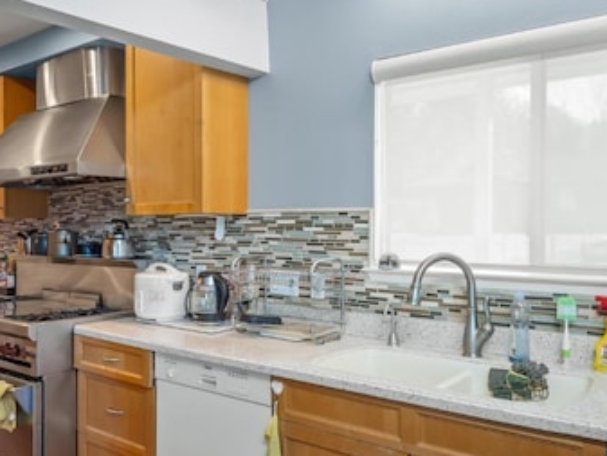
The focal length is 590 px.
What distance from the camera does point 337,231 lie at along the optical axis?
253 centimetres

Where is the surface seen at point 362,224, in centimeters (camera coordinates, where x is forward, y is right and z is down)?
(246, 23, -1)

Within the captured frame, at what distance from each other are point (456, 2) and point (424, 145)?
52 centimetres

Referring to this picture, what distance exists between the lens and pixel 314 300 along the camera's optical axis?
2.57 metres

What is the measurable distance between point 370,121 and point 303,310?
0.85 m

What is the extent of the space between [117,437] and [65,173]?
129 centimetres

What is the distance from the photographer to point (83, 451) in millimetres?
2525

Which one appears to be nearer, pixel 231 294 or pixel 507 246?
pixel 507 246

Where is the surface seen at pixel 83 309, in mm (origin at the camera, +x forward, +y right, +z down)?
(3022, -1178, 434)

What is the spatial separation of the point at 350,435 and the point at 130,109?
6.32 feet

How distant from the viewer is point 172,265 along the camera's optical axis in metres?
3.07

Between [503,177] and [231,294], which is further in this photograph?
[231,294]

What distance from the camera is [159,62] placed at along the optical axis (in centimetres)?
278

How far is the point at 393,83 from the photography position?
2.43m

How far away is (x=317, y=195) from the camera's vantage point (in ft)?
8.48

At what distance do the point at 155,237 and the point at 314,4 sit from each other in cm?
147

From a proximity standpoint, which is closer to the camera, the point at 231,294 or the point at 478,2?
the point at 478,2

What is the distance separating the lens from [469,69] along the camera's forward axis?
2.28 meters

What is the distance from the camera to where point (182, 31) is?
7.16 ft

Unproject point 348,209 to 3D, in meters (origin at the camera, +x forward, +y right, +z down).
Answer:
(2.50, 0.17, -0.07)

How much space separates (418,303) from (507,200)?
0.48 m
